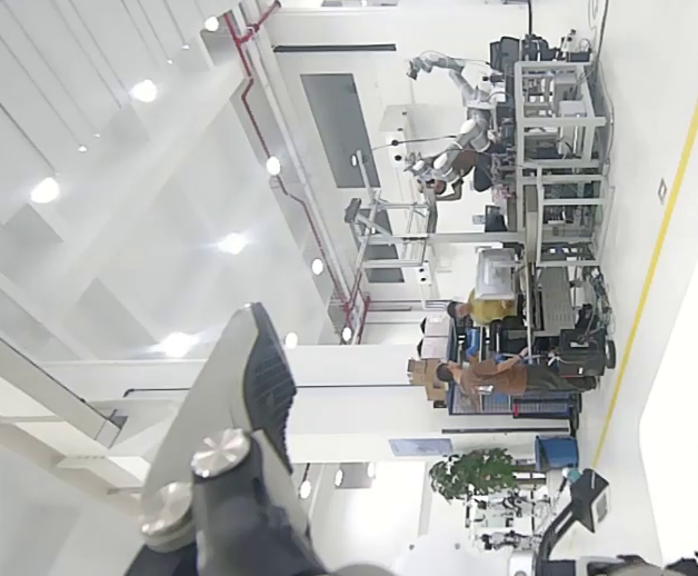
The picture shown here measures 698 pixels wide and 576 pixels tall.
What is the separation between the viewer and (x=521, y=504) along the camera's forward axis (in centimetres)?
657.5

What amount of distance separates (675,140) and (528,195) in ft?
6.741

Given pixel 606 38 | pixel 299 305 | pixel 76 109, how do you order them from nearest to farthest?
pixel 606 38, pixel 76 109, pixel 299 305

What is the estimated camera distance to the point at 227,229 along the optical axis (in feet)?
23.734

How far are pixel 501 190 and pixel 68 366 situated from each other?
14.912 feet

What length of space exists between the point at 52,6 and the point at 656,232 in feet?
14.530

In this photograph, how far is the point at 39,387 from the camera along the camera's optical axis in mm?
5322

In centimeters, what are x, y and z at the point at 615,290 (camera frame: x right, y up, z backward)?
(225.9, -2.9, -379.3)

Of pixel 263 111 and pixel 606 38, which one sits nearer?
pixel 606 38

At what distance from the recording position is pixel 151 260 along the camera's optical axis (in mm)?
6378

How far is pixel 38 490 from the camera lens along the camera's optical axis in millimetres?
6003

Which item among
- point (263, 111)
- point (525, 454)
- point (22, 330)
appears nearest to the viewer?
point (22, 330)

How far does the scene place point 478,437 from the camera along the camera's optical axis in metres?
6.016

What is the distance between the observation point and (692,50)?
203.4 centimetres

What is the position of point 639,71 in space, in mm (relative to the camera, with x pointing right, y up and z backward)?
(1937, 1483, -2882)

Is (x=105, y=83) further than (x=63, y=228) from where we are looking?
No

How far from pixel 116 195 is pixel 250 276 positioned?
2211mm

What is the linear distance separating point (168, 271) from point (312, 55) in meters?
3.526

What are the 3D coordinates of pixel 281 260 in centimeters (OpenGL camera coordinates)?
(-85.2, 42.3, -803.9)

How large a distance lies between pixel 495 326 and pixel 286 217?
4.050 metres

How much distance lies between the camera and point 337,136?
7.827 m

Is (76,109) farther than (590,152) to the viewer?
Yes

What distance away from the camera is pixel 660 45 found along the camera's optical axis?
247.1 centimetres
